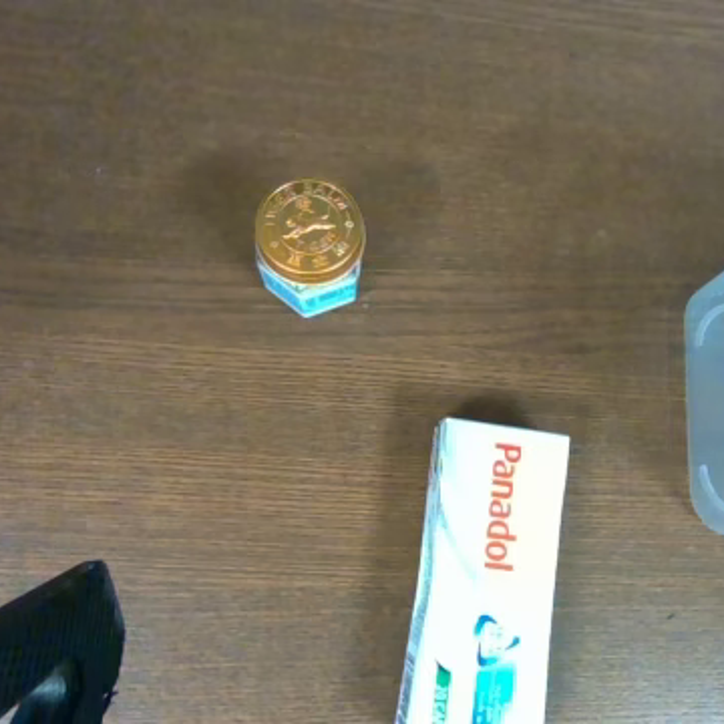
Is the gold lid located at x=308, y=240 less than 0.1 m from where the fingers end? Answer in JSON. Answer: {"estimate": false}
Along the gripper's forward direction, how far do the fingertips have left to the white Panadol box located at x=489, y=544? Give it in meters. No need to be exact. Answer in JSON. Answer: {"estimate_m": 0.12}
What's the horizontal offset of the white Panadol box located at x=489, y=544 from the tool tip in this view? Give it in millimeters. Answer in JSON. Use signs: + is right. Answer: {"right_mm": 18}
